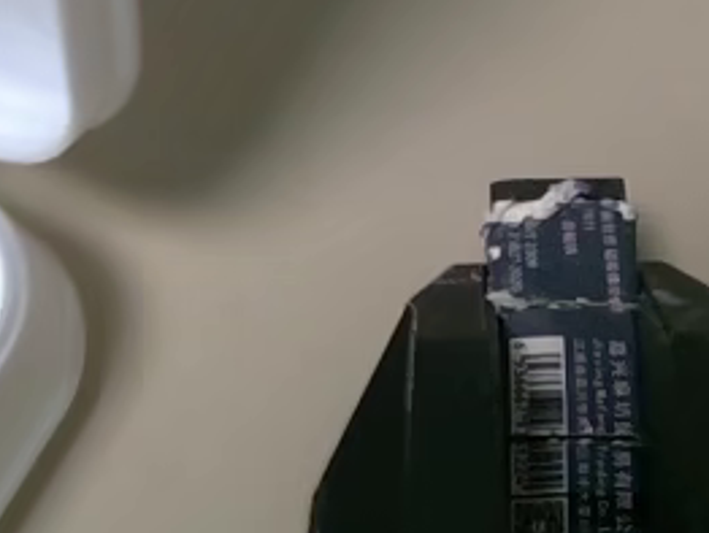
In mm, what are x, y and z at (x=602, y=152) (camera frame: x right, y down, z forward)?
(29, -13, 122)

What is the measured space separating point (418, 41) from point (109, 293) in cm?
4.7

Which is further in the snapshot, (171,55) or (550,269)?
(171,55)

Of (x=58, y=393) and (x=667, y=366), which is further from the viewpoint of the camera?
(x=58, y=393)

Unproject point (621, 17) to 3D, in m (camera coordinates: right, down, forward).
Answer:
(0.033, -0.031, 0.128)

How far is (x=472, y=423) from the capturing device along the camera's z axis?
89mm

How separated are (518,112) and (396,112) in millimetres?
14

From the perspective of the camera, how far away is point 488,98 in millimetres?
126

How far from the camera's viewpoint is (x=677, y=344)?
0.10 meters

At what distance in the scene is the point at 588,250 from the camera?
103 mm

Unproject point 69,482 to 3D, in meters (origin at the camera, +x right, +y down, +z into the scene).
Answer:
(-0.029, 0.022, 0.115)

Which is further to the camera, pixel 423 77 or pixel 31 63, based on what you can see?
pixel 423 77

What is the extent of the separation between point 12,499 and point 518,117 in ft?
0.23

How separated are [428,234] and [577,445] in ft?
0.11

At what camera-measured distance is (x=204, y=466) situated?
11.4 cm

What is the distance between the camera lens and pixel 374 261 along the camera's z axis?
0.12 meters

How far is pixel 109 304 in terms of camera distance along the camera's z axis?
0.12 meters

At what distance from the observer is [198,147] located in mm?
128

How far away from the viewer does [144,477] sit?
0.375 ft

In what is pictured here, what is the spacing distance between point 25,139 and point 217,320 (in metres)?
0.03
